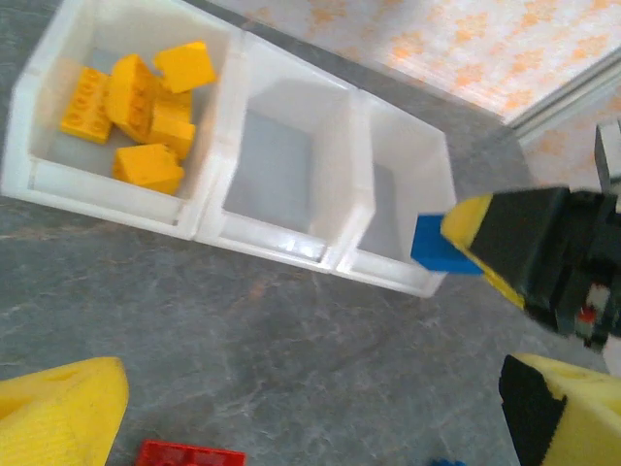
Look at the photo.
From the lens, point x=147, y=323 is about 27.0 centimeters away.
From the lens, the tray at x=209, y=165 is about 26.2 centimeters away.
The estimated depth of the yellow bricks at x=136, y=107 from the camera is 30.0 centimeters.
